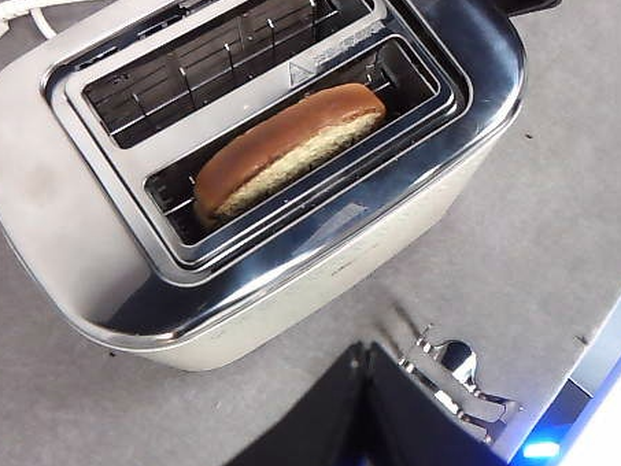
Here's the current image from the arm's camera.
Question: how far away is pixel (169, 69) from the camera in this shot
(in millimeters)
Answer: The camera is 317 mm from pixel (169, 69).

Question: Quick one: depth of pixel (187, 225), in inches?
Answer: It's about 11.0 in away.

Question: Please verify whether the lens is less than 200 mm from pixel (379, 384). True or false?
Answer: true

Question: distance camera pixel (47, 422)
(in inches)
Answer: About 16.8 in.

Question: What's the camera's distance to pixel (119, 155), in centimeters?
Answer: The depth is 28.0 cm.

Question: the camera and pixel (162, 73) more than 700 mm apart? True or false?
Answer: false

